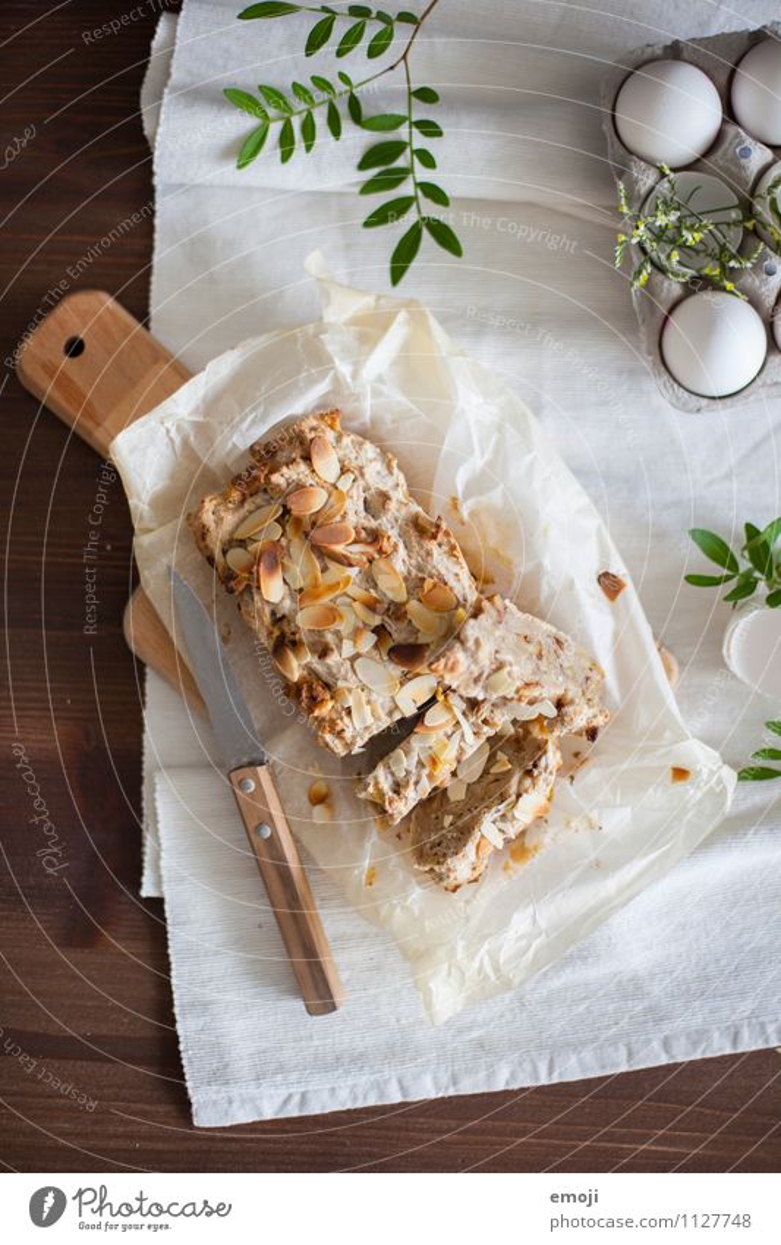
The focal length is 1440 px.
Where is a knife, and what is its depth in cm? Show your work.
Position in the image: (258, 805)
Endpoints: (175, 572), (328, 1008)
Size in the image = √((328 − 175)² + (1008 − 572)²) = 462 px
Actual size ≈ 20.1 cm
Distance from the camera = focal length × actual size ÷ size in the image = 1440 × 20.1 ÷ 462 = 62.6 cm
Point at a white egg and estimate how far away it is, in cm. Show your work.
Position in the image: (668, 112)
Endpoints: (648, 63), (689, 163)
Size in the image = √((689 − 648)² + (163 − 63)²) = 108 px
Actual size ≈ 4.6 cm
Distance from the camera = focal length × actual size ÷ size in the image = 1440 × 4.6 ÷ 108 = 61.3 cm
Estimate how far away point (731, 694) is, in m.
0.66
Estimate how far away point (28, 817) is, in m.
0.66
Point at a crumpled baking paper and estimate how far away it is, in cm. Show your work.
Position in the image: (522, 560)
Endpoints: (287, 332), (592, 924)
Size in the image = √((592 − 287)² + (924 − 332)²) = 666 px
Actual size ≈ 29.0 cm
Distance from the camera = focal length × actual size ÷ size in the image = 1440 × 29.0 ÷ 666 = 62.7 cm
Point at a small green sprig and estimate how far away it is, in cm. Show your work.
Position in the image: (682, 239)
Endpoints: (624, 222), (756, 260)
Size in the image = √((756 − 624)² + (260 − 222)²) = 137 px
Actual size ≈ 5.9 cm
Distance from the camera = focal length × actual size ÷ size in the image = 1440 × 5.9 ÷ 137 = 62.0 cm
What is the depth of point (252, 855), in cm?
65.0
